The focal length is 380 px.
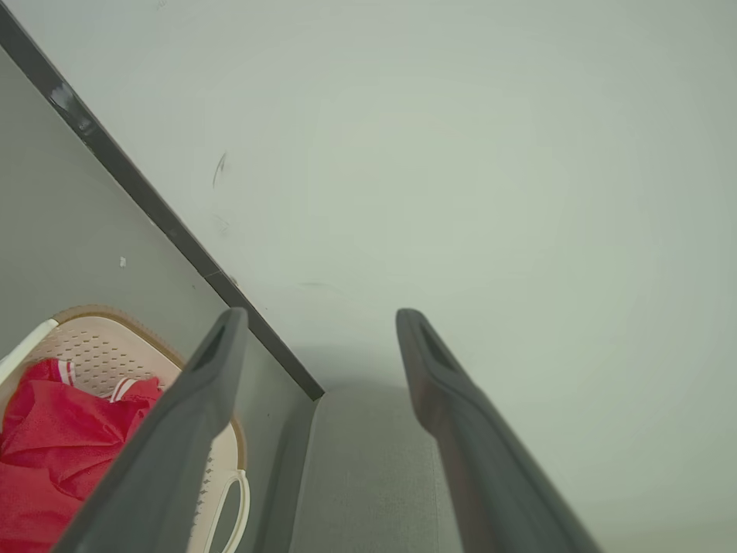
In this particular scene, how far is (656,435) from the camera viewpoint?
86.8cm

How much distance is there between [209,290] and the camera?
26.72 inches

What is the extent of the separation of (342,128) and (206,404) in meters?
0.48

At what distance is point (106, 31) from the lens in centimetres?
43.3

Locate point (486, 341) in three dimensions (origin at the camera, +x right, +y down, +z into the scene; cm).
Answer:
(21.7, 12.1, 73.3)

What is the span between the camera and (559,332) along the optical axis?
70.1cm

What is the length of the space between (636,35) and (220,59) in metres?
0.48

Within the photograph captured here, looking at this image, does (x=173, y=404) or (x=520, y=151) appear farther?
(x=520, y=151)

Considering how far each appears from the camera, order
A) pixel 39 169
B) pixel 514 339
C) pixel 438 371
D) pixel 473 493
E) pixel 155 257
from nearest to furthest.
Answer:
pixel 473 493
pixel 438 371
pixel 39 169
pixel 155 257
pixel 514 339

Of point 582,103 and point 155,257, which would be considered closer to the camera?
point 582,103

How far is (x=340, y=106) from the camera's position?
0.49m

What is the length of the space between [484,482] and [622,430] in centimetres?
100.3

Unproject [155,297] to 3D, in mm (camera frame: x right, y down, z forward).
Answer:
(-335, 34, 565)

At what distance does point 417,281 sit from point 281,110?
0.35 metres

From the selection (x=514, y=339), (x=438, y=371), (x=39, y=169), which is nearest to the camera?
(x=438, y=371)

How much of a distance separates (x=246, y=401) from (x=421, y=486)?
1.093 feet

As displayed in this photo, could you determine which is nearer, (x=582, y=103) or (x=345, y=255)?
(x=582, y=103)

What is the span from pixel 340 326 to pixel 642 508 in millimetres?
1035

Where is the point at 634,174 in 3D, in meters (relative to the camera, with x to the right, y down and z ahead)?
(0.346, -0.134, 0.518)

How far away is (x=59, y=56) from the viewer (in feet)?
1.48

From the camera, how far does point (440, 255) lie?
623mm

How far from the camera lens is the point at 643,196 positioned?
53.6 centimetres

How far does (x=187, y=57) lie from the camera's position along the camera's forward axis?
0.45 meters
